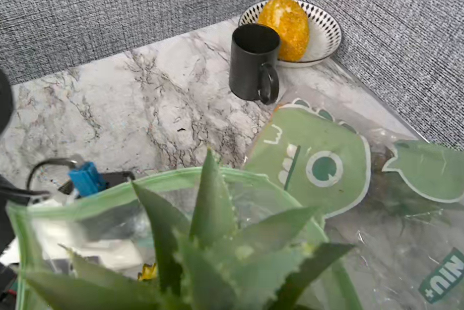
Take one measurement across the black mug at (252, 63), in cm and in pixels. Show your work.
True size ≈ 7.7 cm
Edges: (230, 62), (275, 64)
Apparent size = √((275 - 230)² + (64 - 62)²) = 45 px
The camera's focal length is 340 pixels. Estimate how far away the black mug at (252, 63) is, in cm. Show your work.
Depth = focal length × true size / apparent size = 340 × 7.7 / 45 = 58.2 cm
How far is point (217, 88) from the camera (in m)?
0.64
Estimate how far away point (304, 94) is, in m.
0.64
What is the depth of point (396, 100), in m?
0.64
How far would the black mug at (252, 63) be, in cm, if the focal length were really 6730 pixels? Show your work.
Depth = focal length × true size / apparent size = 6730 × 7.7 / 45 = 1151.6 cm
